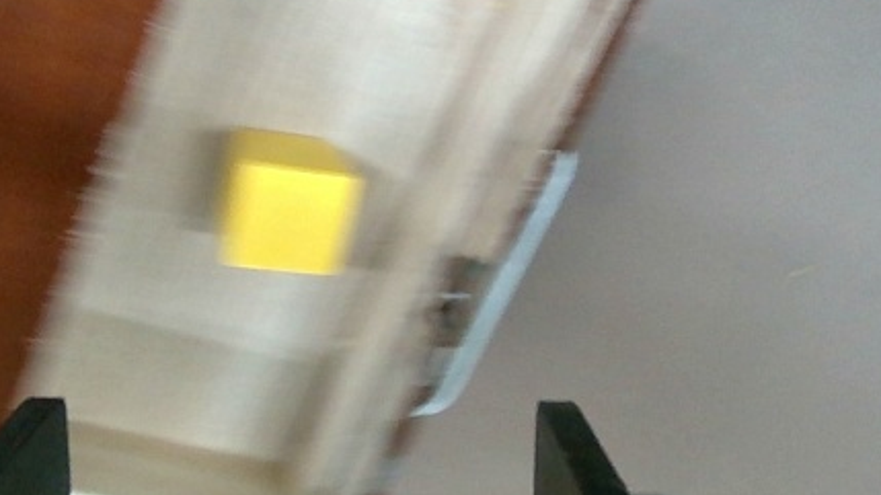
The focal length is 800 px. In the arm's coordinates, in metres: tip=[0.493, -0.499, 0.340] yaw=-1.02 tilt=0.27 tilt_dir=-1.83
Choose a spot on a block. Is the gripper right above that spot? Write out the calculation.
Block: pixel (292, 210)
Spot straight below the gripper: (245, 170)
Error right in the image ~ 0.019 m
Error up in the image ~ -0.020 m
Image right, in the arm's axes = (cos(yaw), sin(yaw)) = (cos(-1.02), sin(-1.02)) = (0.523, -0.852)
Image up, in the arm's axes = (-sin(yaw), cos(yaw)) = (0.852, 0.523)
Move = error right * image right + error up * image up = 0.019 * (0.523, -0.852) + (-0.020) * (0.852, 0.523) = (-0.007, -0.027) m
Goal = tip + move = (0.493, -0.499) + (-0.007, -0.027) = (0.486, -0.526) m
Distance to move = sqrt((-0.007)**2 + (-0.027)**2) = 0.028 m
Lined up (within 0.02 m)? 0.028 >= 0.02, so no
